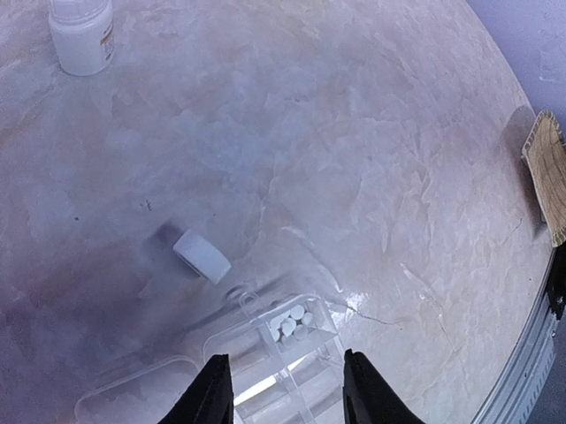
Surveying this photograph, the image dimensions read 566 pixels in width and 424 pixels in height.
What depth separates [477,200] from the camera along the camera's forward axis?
24.9cm

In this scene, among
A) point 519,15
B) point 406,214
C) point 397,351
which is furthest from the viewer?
point 519,15

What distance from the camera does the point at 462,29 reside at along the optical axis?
0.324 meters

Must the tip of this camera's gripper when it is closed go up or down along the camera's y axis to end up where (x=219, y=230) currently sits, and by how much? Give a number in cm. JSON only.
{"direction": "up", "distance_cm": 4.1}

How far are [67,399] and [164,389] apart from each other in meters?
0.051

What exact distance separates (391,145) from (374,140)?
0.016m

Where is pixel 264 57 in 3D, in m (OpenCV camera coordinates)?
(-0.012, -0.099, 0.184)

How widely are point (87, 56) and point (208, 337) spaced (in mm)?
154

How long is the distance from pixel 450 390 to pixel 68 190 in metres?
0.294

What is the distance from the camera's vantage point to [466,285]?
0.223m

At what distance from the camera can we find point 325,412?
157 millimetres

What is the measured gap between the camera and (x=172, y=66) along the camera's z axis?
0.521ft

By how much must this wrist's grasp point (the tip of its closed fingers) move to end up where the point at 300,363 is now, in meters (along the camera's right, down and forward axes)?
(0.008, 0.032, 0.063)

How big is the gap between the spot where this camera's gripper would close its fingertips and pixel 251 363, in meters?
0.062

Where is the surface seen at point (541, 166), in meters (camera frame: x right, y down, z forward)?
(0.338, -0.060, 0.310)

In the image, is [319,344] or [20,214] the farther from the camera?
[319,344]

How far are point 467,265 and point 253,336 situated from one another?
0.186 m

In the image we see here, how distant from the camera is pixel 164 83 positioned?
155mm

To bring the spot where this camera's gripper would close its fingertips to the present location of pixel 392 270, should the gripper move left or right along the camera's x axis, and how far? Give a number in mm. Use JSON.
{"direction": "right", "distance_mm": 69}

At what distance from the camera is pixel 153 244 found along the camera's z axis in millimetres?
140

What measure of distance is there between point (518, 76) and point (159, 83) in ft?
2.000

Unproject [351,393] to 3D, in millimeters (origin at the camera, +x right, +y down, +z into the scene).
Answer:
(20, 54, 81)

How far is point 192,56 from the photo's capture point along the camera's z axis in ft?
0.540

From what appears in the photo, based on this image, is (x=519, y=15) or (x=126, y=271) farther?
(x=519, y=15)

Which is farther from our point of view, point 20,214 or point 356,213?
point 356,213

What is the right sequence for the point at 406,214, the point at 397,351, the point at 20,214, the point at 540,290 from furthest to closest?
the point at 540,290 → the point at 406,214 → the point at 397,351 → the point at 20,214

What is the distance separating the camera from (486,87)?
31.0cm
